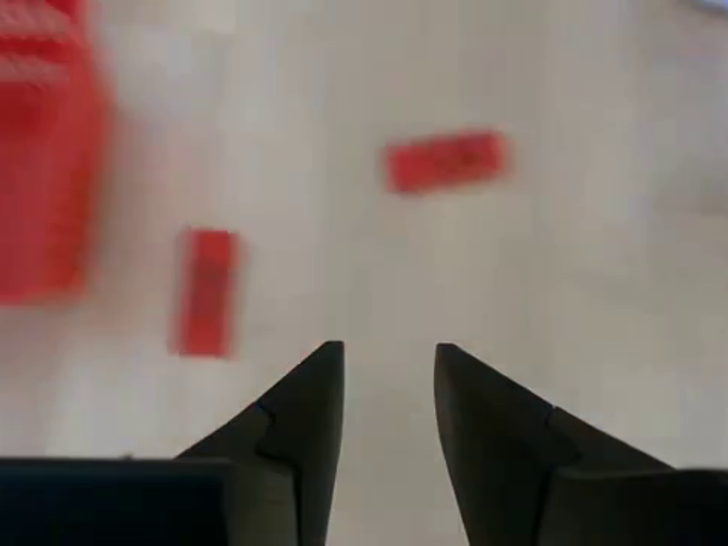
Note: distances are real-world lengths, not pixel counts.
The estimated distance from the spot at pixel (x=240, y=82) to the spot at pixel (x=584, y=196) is 16.5 cm.
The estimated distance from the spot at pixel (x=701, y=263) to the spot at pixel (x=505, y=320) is 9.6 cm.
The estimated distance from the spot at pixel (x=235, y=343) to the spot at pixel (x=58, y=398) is 7.0 cm.
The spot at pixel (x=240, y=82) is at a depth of 22.1 cm.
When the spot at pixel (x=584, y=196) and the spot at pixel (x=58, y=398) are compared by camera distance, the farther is the spot at pixel (x=584, y=196).
